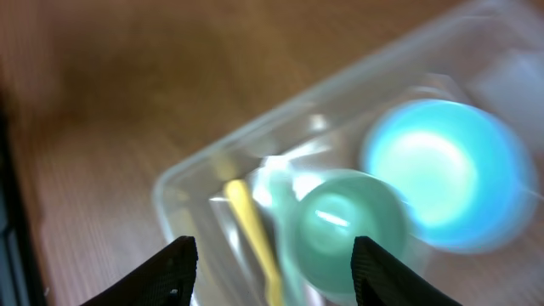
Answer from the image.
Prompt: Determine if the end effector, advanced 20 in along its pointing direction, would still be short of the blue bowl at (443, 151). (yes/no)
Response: No

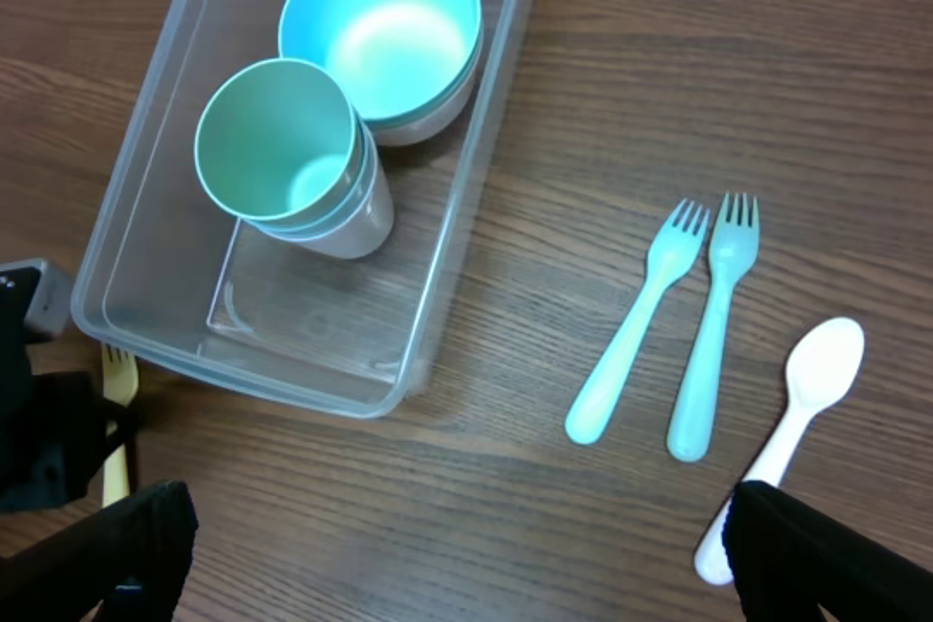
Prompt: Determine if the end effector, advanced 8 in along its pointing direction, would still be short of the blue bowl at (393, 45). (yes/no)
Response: Yes

